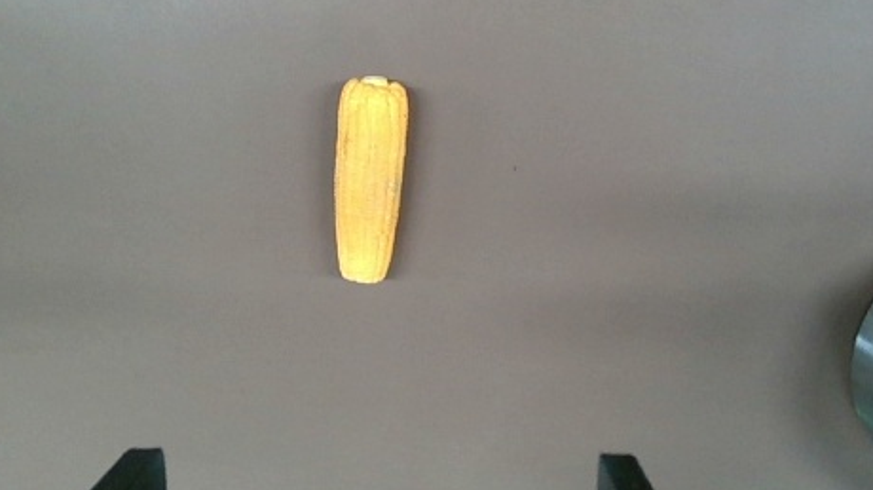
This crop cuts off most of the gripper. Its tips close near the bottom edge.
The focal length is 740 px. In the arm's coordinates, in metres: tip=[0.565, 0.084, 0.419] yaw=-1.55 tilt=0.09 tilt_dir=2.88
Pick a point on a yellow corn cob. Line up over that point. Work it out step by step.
Yellow corn cob: at (371, 139)
Where the gripper would land: (431, 172)
Gap right in the image ≈ -0.041 m
Gap up in the image ≈ 0.032 m
Image right, in the arm's axes = (cos(yaw), sin(yaw)) = (cos(-1.55), sin(-1.55)) = (0.021, -1.000)
Image up, in the arm's axes = (-sin(yaw), cos(yaw)) = (1.000, 0.021)
Move = gap right · image right + gap up · image up = -0.041 · (0.021, -1.000) + 0.032 · (1.000, 0.021) = (0.031, 0.042) m
Target = tip + move = (0.565, 0.084) + (0.031, 0.042) = (0.596, 0.126) m
Length of the move = √(0.031² + 0.042²) = 0.052 m
Lined up before moving (within 0.02 m)? 0.052 ≥ 0.02, so no
